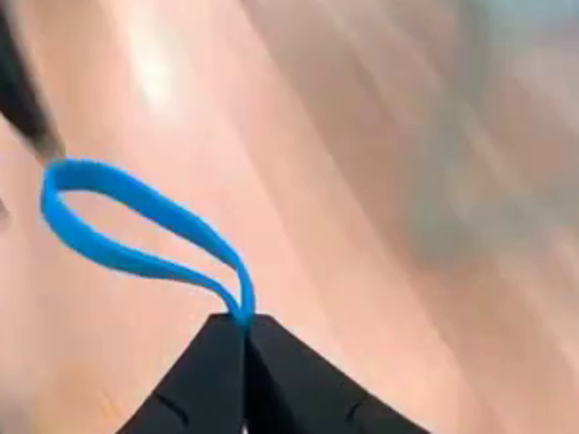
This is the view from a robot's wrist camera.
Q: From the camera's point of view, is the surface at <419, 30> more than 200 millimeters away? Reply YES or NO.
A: YES
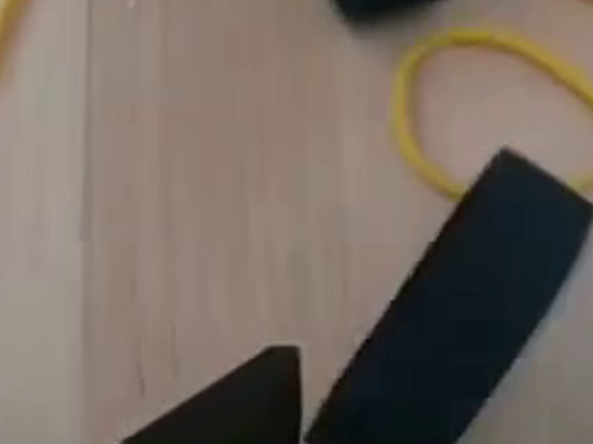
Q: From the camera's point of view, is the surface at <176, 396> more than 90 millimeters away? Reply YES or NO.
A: YES
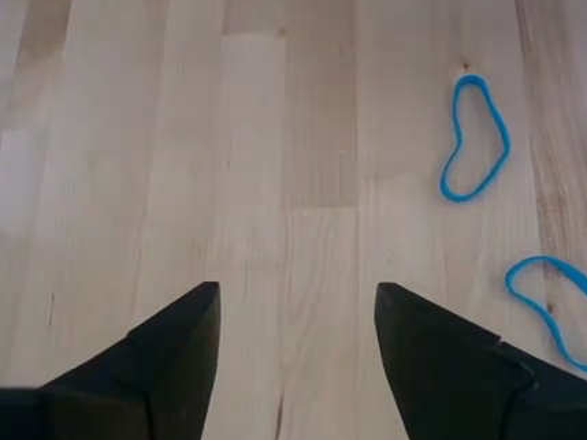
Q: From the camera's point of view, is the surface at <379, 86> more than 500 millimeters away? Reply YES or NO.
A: NO
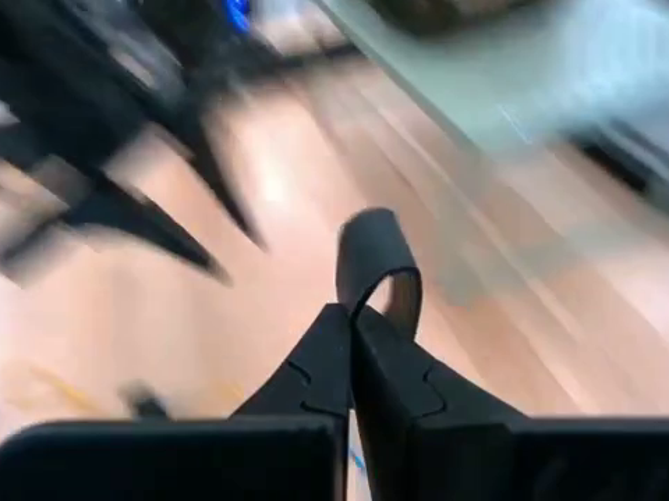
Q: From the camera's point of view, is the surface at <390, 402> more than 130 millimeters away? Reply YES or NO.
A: NO
